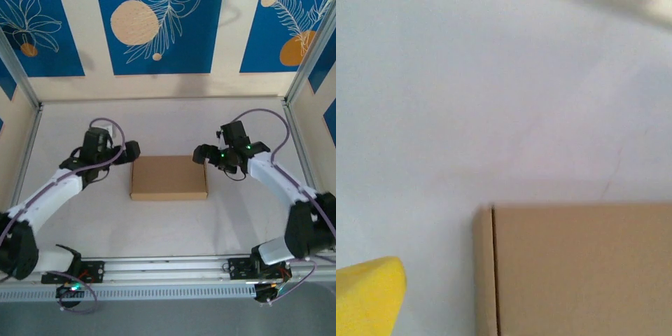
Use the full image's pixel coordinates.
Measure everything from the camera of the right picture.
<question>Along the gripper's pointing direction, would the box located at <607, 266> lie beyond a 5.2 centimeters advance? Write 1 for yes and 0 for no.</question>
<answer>1</answer>
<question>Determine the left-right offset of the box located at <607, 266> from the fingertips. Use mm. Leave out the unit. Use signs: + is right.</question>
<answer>+59</answer>
